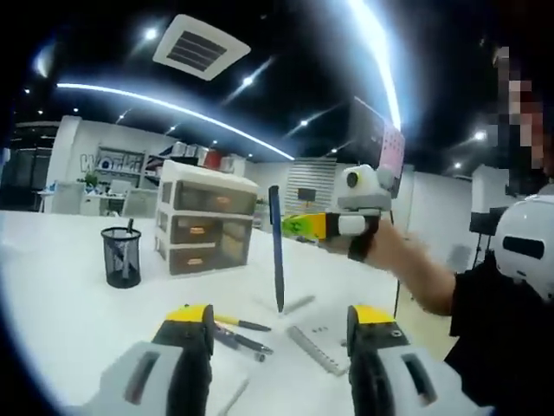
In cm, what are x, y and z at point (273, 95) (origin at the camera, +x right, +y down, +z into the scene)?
(-12.3, -217.2, 265.8)

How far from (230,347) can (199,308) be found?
0.139 meters

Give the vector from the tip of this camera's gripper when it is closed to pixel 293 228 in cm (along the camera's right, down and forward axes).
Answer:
(1.4, -4.2, 5.6)

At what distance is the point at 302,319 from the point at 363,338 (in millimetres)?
251

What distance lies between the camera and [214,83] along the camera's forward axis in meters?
2.279

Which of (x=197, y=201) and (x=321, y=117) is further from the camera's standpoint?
(x=321, y=117)

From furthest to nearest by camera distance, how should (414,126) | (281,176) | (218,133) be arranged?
1. (281,176)
2. (218,133)
3. (414,126)

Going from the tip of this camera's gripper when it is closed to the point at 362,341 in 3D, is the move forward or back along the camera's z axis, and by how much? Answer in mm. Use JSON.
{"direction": "back", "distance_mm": 64}

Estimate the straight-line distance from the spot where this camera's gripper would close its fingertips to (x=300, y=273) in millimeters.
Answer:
415

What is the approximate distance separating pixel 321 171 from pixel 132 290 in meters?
5.570

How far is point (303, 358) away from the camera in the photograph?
18.6cm

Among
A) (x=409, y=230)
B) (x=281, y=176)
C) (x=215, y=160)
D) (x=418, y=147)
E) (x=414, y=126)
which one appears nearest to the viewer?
(x=414, y=126)

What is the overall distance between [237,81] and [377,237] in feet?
10.326

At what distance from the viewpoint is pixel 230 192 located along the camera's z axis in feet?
1.344

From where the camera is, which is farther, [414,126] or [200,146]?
[200,146]

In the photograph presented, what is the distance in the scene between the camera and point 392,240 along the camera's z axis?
0.230m

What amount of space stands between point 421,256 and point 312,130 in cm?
417.0

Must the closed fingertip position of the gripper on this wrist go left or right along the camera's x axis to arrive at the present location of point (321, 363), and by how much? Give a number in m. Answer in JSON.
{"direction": "right", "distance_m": 0.054}

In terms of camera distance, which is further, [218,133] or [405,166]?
[218,133]

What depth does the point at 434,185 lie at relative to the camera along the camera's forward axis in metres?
3.430

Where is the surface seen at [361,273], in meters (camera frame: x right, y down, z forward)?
(0.289, 0.191, 0.593)

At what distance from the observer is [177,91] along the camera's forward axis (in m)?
2.341

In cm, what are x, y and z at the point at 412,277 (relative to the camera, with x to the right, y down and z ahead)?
(20.6, 9.0, 22.2)

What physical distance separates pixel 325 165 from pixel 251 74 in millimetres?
3709

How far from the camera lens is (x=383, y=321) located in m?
0.073

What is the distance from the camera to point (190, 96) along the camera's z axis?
2.588 meters

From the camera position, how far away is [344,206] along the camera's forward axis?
26.1cm
